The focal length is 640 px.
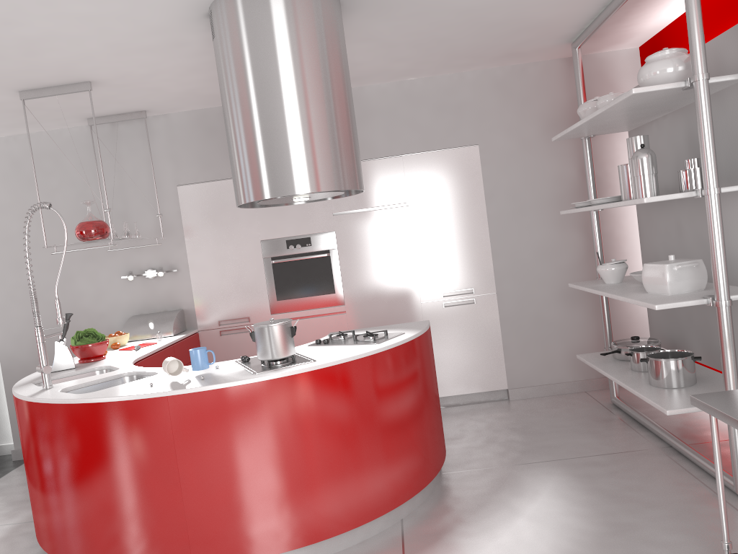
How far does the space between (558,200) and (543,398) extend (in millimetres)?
1555

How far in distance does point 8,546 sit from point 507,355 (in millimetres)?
3553

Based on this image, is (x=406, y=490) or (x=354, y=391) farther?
(x=406, y=490)

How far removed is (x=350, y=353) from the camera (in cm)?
304

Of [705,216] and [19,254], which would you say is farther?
[19,254]

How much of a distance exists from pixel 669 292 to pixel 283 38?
2271 mm

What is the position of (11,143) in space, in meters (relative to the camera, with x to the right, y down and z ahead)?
(-2.85, -1.06, 5.09)

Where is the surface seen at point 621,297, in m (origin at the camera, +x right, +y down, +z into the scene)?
(1.37, 0.11, 3.47)

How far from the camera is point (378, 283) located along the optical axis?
5.07 metres

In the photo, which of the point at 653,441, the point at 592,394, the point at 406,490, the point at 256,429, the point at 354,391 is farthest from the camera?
the point at 592,394

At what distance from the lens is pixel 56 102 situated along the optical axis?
430 cm

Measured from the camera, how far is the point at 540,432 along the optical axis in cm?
423

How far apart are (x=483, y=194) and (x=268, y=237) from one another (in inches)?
68.2

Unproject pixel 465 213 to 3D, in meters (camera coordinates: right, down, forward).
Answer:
(0.76, -0.50, 5.01)

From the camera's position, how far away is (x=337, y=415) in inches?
115

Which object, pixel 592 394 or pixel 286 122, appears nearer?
pixel 286 122

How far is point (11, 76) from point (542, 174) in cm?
366

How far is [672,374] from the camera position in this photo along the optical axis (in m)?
3.39

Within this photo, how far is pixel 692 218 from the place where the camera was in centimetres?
377

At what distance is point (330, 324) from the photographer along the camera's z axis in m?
5.10

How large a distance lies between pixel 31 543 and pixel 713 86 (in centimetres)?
426

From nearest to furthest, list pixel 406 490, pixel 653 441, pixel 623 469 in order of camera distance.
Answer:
1. pixel 406 490
2. pixel 623 469
3. pixel 653 441

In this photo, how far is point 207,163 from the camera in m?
5.05
